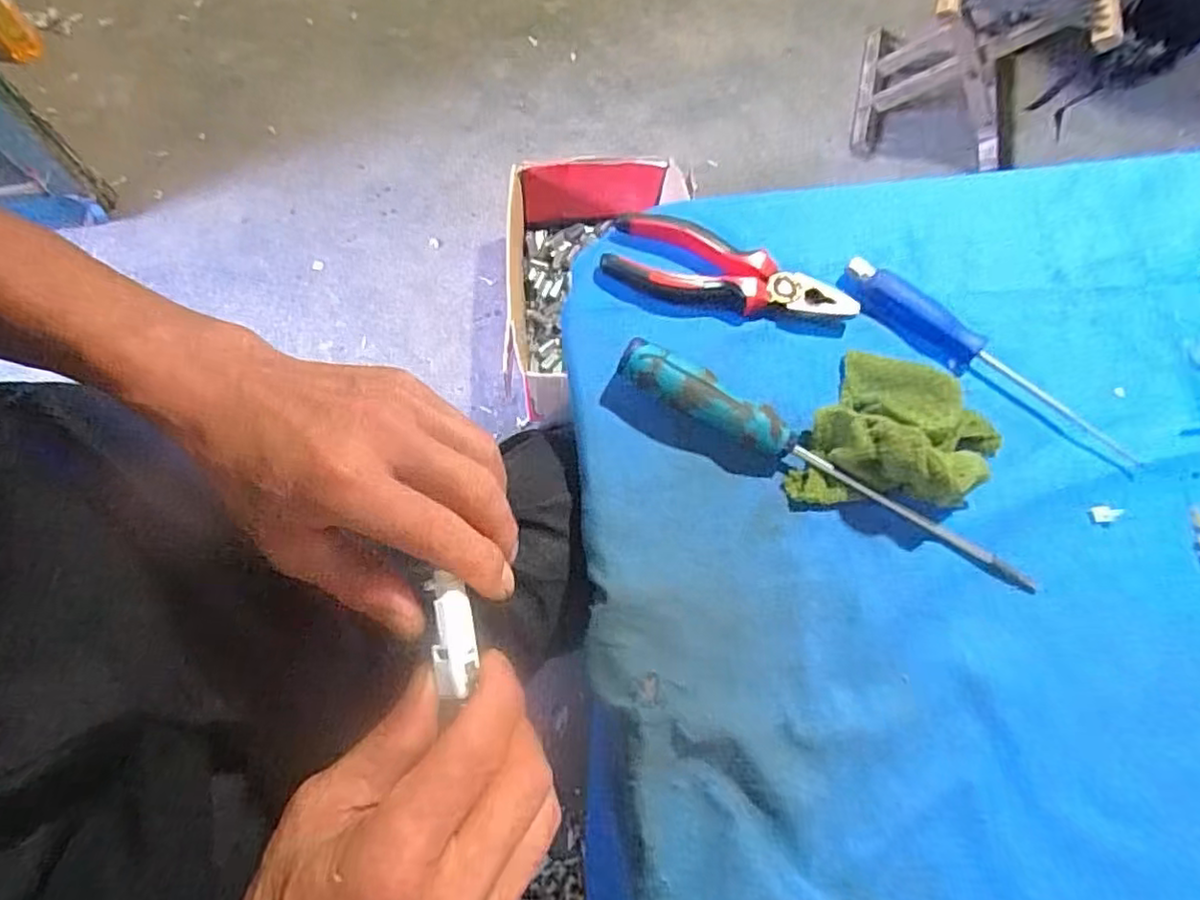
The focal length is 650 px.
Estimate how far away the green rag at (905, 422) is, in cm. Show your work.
Opposite edges: (799, 433), (999, 433)
Actual size across the view ≈ 11.2 cm
Size in the image = 999 - 799 = 200 px
Distance from the camera = focal length × actual size / size in the image = 650 × 11.2 / 200 = 36.4 cm
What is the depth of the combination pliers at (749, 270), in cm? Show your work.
Opposite edges: (612, 226), (859, 309)
Actual size across the view ≈ 16.8 cm
Size in the image = √((859 - 612)² + (309 - 226)²) = 261 px
Distance from the camera = focal length × actual size / size in the image = 650 × 16.8 / 261 = 41.8 cm
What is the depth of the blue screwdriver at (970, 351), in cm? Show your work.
Opposite edges: (845, 267), (1128, 469)
Actual size across the view ≈ 21.0 cm
Size in the image = √((1128 - 845)² + (469 - 267)²) = 348 px
Distance from the camera = focal length × actual size / size in the image = 650 × 21.0 / 348 = 39.2 cm
